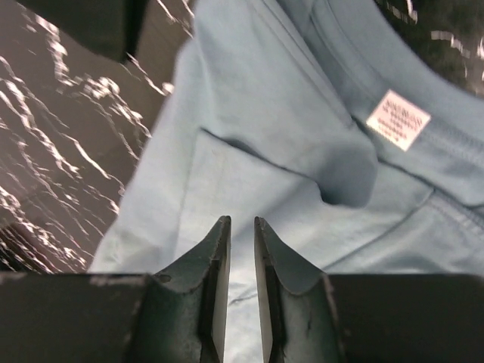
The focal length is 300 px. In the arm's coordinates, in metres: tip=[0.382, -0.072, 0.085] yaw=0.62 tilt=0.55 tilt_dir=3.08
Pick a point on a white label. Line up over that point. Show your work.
White label: pixel (395, 119)
Where the gripper would land: (284, 167)
Offset right in the picture ~ 0.059 m
Offset up in the picture ~ 0.045 m
Picture right, in the arm's axes = (cos(yaw), sin(yaw)) = (cos(0.62), sin(0.62)) = (0.814, 0.581)
Picture up, in the arm's axes = (-sin(yaw), cos(yaw)) = (-0.581, 0.814)
Move = offset right * picture right + offset up * picture up = 0.059 * (0.814, 0.581) + 0.045 * (-0.581, 0.814) = (0.022, 0.071) m
Goal = tip + move = (0.382, -0.072) + (0.022, 0.071) = (0.404, -0.001) m
Distance to move = sqrt(0.022**2 + 0.071**2) = 0.074 m
Lined up already (within 0.02 m)? 0.074 >= 0.02, so no
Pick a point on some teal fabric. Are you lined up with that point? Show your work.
Teal fabric: pixel (261, 134)
Where the gripper would land: (284, 167)
Offset right in the picture ~ -0.017 m
Offset up in the picture ~ 0.023 m
Picture right, in the arm's axes = (cos(yaw), sin(yaw)) = (cos(0.62), sin(0.62)) = (0.814, 0.581)
Picture up, in the arm's axes = (-sin(yaw), cos(yaw)) = (-0.581, 0.814)
Move = offset right * picture right + offset up * picture up = -0.017 * (0.814, 0.581) + 0.023 * (-0.581, 0.814) = (-0.027, 0.009) m
Goal = tip + move = (0.382, -0.072) + (-0.027, 0.009) = (0.355, -0.063) m
Distance to move = sqrt((-0.027)**2 + 0.009**2) = 0.028 m
Lined up (within 0.02 m)? 0.028 >= 0.02, so no
